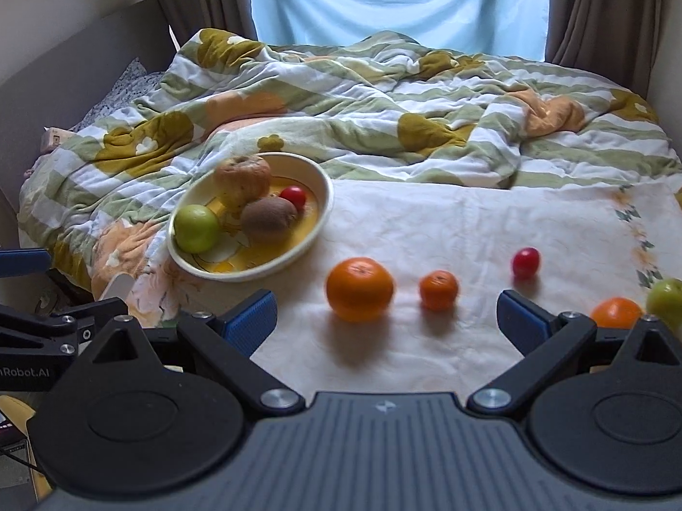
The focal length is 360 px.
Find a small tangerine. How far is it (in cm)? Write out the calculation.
Position in the image: (438, 289)
Endpoints: (437, 270), (441, 313)
Span in pixels = √((441 - 437)² + (313 - 270)²) = 43 px
Physical span ≈ 3.8 cm
Depth = focal length · physical span / span in pixels = 360 · 3.8 / 43 = 31.8 cm
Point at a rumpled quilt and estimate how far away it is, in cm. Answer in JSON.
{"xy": [380, 104], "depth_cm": 85.3}
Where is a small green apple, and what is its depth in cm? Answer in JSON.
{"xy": [670, 296], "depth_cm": 24.2}
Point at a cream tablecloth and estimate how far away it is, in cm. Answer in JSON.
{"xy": [477, 221], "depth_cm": 38.2}
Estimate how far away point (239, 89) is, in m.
0.902
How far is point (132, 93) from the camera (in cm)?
104.4
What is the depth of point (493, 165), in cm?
65.8
